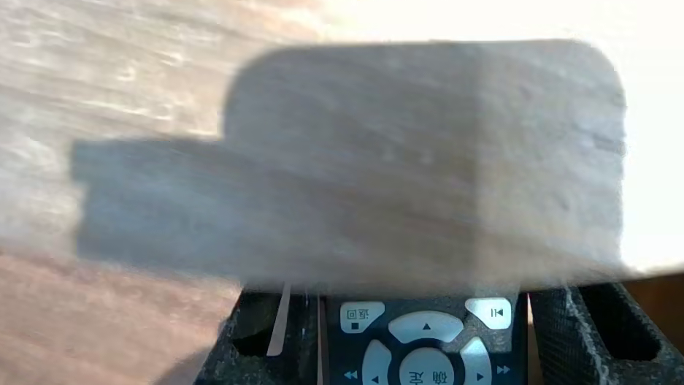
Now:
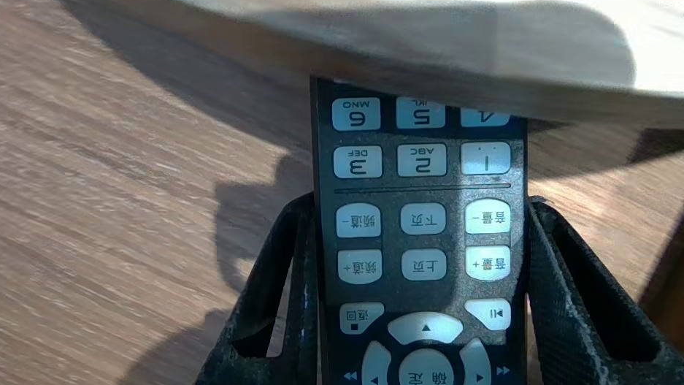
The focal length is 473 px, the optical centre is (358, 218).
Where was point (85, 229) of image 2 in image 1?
[43, 332]
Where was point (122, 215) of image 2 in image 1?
[74, 316]
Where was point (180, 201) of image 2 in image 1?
[125, 298]
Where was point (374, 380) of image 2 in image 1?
moved
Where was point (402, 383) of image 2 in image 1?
moved
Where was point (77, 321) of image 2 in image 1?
out of view
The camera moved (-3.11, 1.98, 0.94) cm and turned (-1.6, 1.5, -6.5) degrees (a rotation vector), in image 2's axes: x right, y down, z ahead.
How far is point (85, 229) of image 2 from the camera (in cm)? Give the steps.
Same point in image 1: (43, 332)
Lens distortion: small
Without the rotation = (43, 332) rotated by (1.6, -1.5, 6.5) degrees = (16, 283)
Shift in x = 16 - 85 = -69 px
Pixels from centre = 16 - 358 = -342 px
Depth = (focal length * move right - pixels from centre * move ahead) / shift = (473 * (-3.11) - (-342) * 0.94) / (-69) = (-1471.03 - (-321.48)) / (-69) = -1149.55 / (-69) = 16.7 cm
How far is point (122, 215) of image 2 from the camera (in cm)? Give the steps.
Same point in image 1: (74, 316)
Lens distortion: small
Without the rotation = (74, 316) rotated by (1.6, -1.5, 6.5) degrees = (50, 270)
Shift in x = 50 - 122 = -72 px
Pixels from centre = 50 - 358 = -308 px
Depth = (focal length * move right - pixels from centre * move ahead) / shift = (473 * (-3.11) - (-308) * 0.94) / (-72) = (-1471.03 - (-289.52)) / (-72) = -1181.51 / (-72) = 16.4 cm
